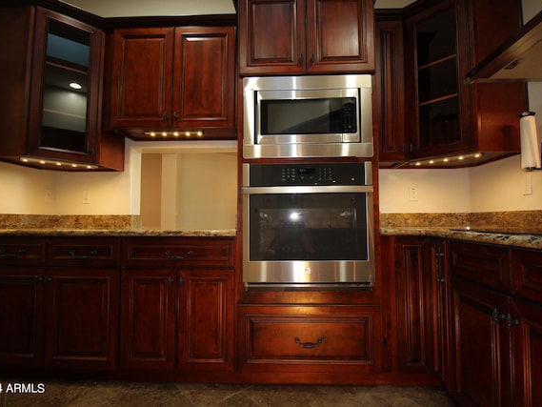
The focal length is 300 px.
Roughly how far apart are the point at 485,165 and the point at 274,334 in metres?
1.90

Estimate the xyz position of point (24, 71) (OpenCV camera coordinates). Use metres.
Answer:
(-1.62, -0.87, 2.01)

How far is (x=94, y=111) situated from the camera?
7.11 ft

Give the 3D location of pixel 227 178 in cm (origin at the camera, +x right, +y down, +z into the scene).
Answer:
(-79, -45, 540)

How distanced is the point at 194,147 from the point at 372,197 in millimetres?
1478

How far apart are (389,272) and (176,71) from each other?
1.95 metres

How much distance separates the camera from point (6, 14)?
207 centimetres

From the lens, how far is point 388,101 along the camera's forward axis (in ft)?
6.84

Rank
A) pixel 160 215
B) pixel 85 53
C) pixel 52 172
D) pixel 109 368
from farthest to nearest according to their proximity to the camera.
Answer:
pixel 160 215 > pixel 52 172 > pixel 85 53 > pixel 109 368

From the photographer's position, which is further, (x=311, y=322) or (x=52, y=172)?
(x=52, y=172)

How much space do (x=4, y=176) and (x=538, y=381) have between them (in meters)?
3.17

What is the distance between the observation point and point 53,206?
253 cm

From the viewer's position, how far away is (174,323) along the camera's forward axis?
177 cm

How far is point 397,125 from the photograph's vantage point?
2086 millimetres

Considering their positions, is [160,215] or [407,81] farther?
[160,215]

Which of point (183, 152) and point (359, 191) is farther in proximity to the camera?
point (183, 152)

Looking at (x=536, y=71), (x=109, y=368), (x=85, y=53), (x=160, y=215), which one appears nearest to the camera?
(x=536, y=71)

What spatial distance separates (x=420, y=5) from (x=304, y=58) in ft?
3.11

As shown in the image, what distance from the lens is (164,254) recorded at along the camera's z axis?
180 centimetres

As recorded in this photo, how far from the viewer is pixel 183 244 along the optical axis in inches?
70.5

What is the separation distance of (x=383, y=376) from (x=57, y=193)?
9.22 feet

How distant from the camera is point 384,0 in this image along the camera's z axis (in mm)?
2435

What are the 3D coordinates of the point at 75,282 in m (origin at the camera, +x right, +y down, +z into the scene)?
(-1.18, 0.48, 1.84)
